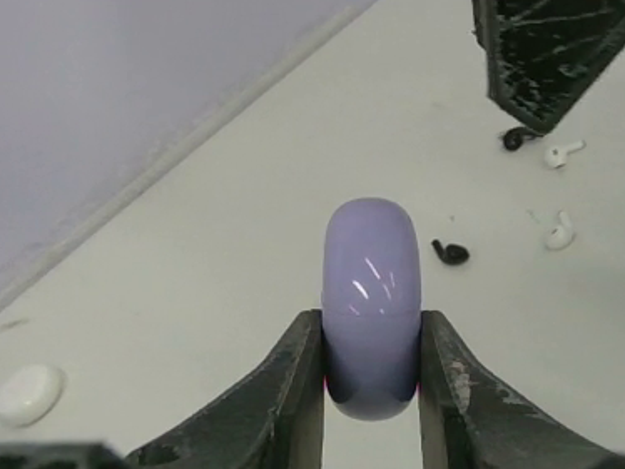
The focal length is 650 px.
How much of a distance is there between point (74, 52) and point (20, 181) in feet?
0.412

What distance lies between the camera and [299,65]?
0.753 metres

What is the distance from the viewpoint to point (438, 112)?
570mm

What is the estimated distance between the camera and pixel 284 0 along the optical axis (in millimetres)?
731

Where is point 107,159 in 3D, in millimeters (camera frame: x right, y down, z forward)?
(-198, -73, 660)

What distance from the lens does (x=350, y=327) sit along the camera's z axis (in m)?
0.125

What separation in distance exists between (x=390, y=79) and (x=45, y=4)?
315 mm

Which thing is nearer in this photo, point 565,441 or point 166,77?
point 565,441

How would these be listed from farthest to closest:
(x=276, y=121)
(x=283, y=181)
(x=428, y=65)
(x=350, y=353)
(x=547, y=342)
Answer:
(x=276, y=121), (x=428, y=65), (x=283, y=181), (x=547, y=342), (x=350, y=353)

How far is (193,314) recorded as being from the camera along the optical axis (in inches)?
19.96

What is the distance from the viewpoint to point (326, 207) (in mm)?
534

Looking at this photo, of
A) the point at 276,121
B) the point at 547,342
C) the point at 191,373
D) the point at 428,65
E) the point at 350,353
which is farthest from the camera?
the point at 276,121

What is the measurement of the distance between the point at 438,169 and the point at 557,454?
45.4 centimetres

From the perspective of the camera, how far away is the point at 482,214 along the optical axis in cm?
45.3

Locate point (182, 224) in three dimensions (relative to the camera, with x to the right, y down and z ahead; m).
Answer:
(-0.116, -0.009, 0.606)

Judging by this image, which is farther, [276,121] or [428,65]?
[276,121]

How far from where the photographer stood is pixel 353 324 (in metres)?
0.124

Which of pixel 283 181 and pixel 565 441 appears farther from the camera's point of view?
pixel 283 181

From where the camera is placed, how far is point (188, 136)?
0.701 metres

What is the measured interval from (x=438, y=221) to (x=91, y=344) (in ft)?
0.949

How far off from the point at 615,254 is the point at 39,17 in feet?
1.660

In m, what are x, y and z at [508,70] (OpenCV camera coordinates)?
(0.033, -0.027, 0.106)

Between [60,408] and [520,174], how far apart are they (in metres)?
0.376
